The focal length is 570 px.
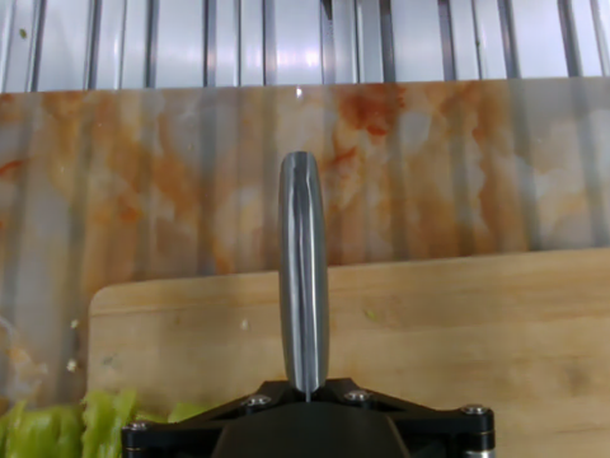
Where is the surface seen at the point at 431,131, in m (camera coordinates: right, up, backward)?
(0.082, 0.063, -0.372)

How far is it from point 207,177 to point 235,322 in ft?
0.326

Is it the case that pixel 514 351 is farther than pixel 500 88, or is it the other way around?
pixel 500 88

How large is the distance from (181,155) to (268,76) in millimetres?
80

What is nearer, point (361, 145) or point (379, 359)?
point (379, 359)

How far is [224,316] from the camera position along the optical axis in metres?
0.330

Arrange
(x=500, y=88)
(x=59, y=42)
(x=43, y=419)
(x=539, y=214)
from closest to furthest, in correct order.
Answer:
1. (x=43, y=419)
2. (x=539, y=214)
3. (x=500, y=88)
4. (x=59, y=42)

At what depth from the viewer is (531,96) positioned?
375 mm

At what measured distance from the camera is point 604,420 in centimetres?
30.6

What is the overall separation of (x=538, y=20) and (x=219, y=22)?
0.713ft

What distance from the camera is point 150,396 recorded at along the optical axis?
1.051 feet

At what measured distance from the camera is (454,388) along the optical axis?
31.4 centimetres

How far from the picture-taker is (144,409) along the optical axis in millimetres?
318

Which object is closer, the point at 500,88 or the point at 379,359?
the point at 379,359

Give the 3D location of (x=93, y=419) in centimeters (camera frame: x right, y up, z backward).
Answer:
(-11.1, -9.9, -30.2)

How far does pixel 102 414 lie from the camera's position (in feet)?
0.992

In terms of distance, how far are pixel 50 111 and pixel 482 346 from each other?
313mm

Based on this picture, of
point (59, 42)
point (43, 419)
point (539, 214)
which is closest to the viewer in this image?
point (43, 419)

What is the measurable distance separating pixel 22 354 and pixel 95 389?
2.43 inches

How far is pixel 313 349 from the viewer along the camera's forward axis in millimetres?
155

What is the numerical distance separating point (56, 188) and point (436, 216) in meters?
0.244

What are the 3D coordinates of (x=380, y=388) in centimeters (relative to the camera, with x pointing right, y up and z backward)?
(4.2, -8.8, -31.6)

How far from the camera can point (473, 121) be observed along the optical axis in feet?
1.222
